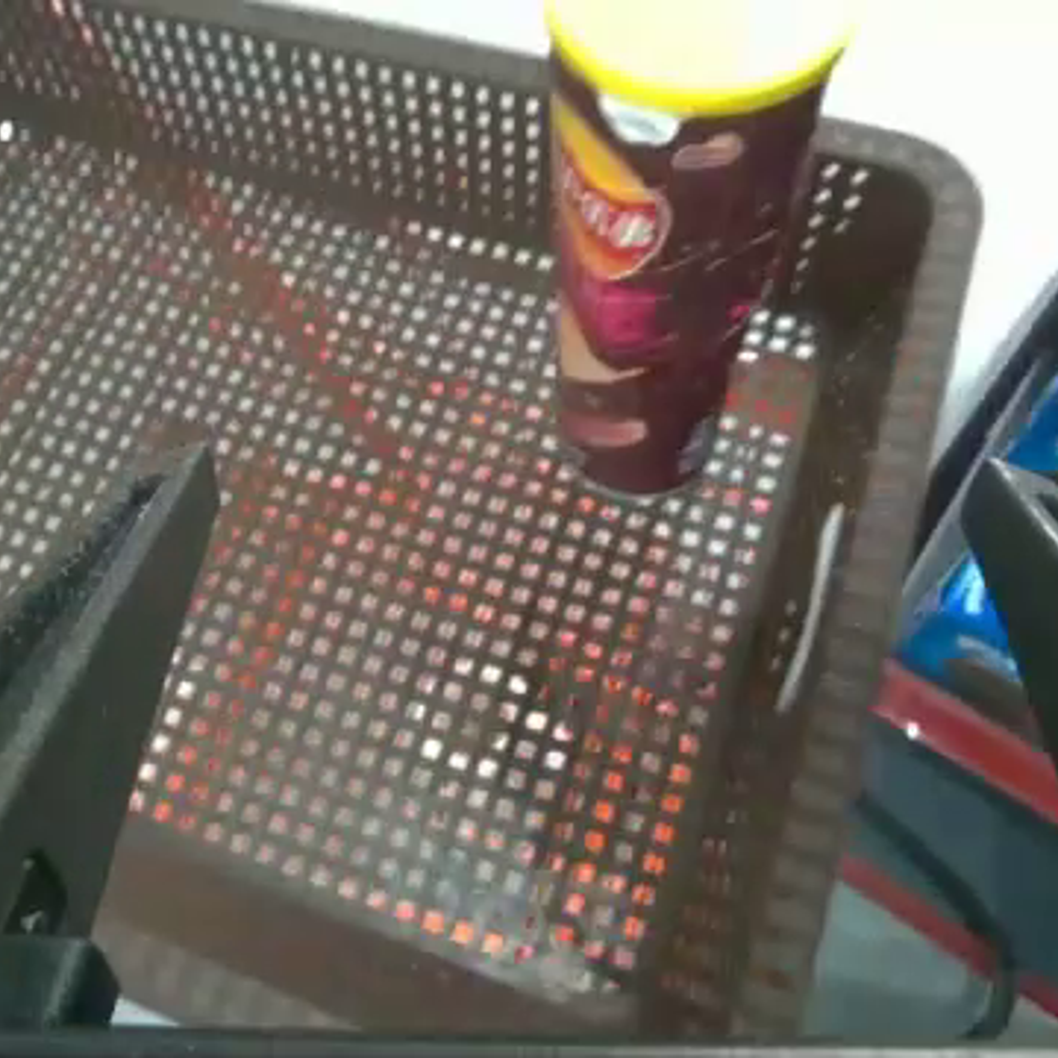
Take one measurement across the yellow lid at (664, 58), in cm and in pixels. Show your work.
True span ~ 5.3 cm
Edges: (568, 58), (833, 58)
Span in pixels = 833 - 568 = 265 px
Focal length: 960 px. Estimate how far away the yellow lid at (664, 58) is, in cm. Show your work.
Distance = focal length * true span / span in pixels = 960 * 5.3 / 265 = 19.2 cm
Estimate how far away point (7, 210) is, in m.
0.450
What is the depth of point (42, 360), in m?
0.418
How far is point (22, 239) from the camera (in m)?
0.443
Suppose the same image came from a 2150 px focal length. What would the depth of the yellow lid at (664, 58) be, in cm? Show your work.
Distance = focal length * true span / span in pixels = 2150 * 5.3 / 265 = 43.0 cm
